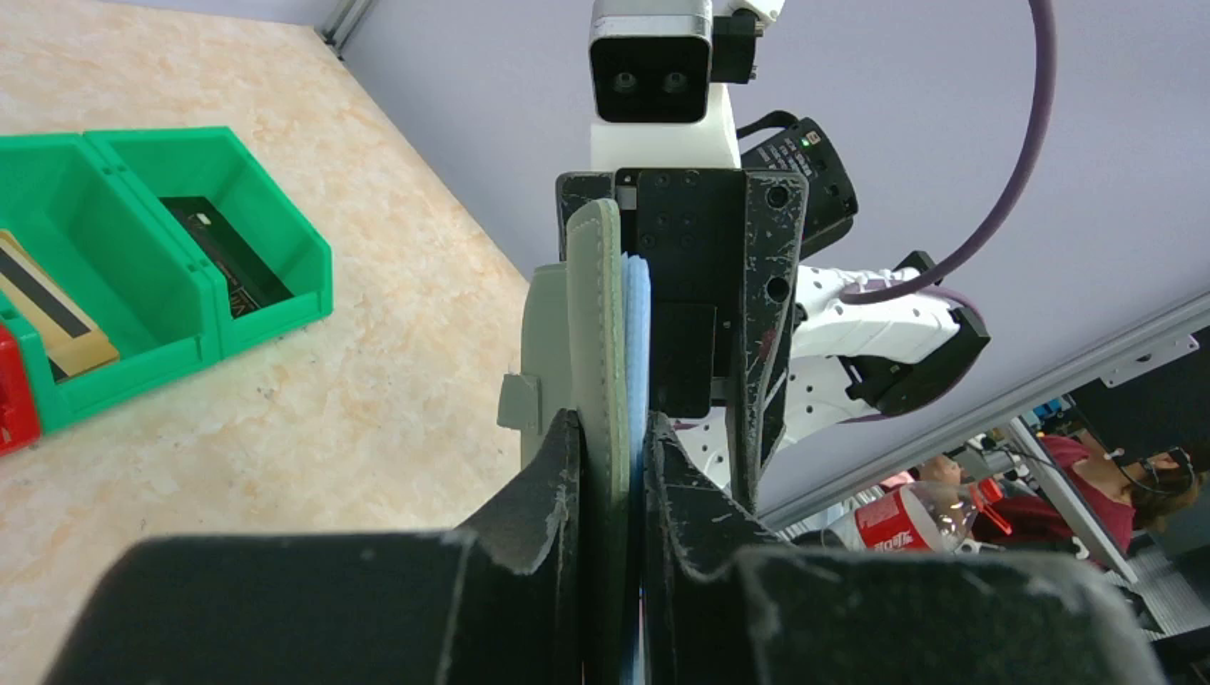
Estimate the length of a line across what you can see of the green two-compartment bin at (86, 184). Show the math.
True span ≈ 18.9 cm
Edges: (108, 131), (196, 369)
Span in the image = sqrt((196 - 108)^2 + (369 - 131)^2) = 254 px
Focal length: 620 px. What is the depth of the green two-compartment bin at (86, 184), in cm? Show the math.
Distance = focal length * true span / span in the image = 620 * 18.9 / 254 = 46.1 cm
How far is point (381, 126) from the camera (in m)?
0.87
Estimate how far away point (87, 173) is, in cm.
43.4
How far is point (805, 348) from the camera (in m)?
0.42
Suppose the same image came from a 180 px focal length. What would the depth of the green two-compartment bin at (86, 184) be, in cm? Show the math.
Distance = focal length * true span / span in the image = 180 * 18.9 / 254 = 13.4 cm
